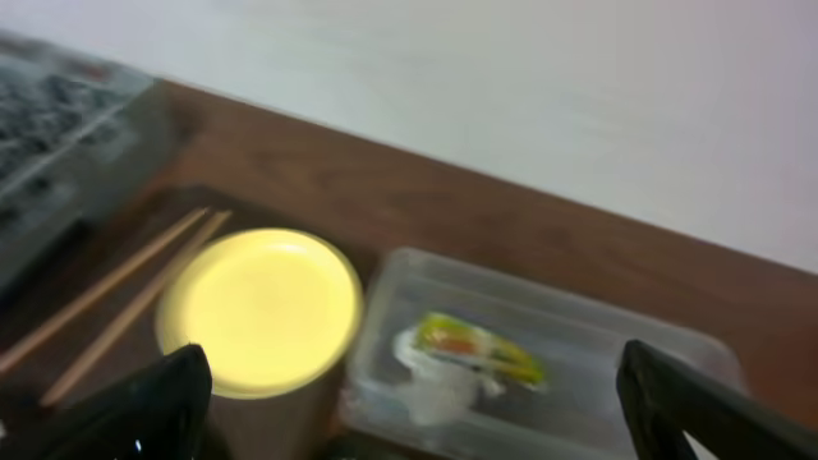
What's the distance between the gripper's fingertips and the wooden chopstick at 115,330? 0.411 m
